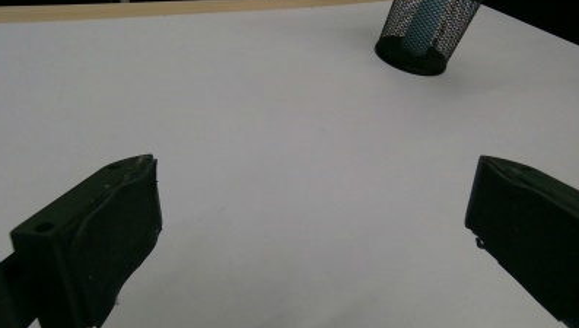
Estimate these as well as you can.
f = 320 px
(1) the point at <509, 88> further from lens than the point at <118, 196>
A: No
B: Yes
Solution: B
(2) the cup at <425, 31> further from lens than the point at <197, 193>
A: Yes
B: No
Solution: A
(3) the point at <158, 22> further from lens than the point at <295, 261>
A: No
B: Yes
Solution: B
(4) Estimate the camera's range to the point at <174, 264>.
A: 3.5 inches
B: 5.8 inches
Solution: B
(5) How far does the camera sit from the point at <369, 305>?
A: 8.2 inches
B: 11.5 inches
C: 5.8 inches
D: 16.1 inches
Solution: C
